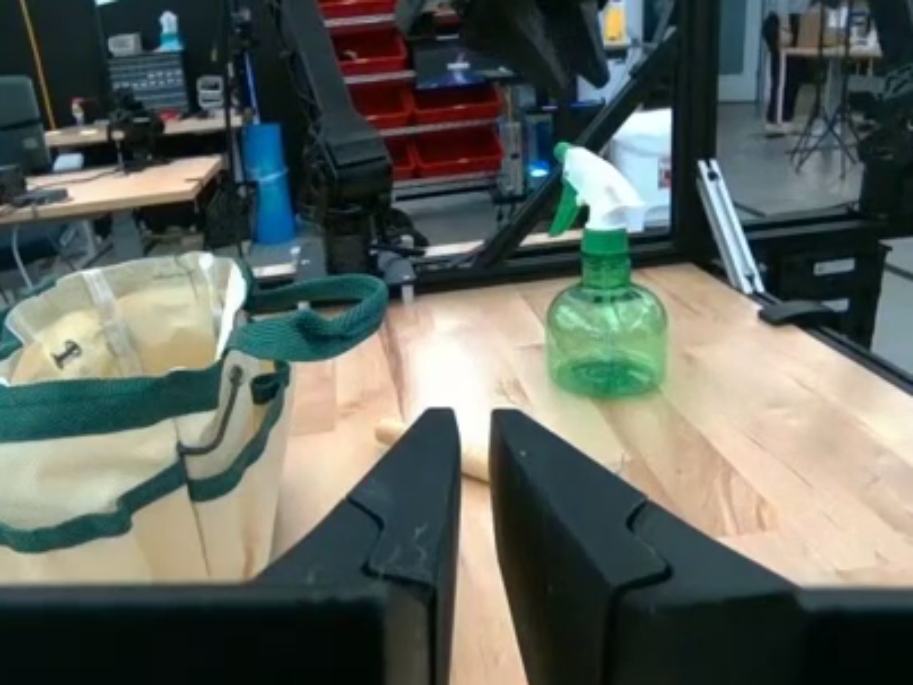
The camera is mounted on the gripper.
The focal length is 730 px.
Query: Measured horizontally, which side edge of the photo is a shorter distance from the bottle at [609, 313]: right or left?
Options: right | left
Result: right
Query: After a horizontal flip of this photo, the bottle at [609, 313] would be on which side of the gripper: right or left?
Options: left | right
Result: left
